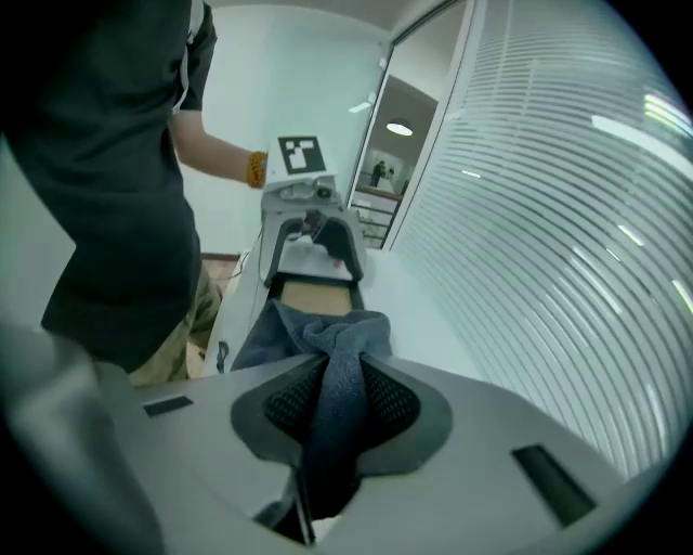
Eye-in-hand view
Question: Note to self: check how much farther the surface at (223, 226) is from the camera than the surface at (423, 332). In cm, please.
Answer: 124.2

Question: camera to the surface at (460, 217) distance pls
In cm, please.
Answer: 38.4

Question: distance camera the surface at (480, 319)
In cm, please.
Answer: 31.7

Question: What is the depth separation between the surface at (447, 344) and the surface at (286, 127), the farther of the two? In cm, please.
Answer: 80.8

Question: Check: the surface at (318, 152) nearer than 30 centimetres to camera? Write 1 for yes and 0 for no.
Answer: 1

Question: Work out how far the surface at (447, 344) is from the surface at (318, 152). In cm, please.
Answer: 29.7

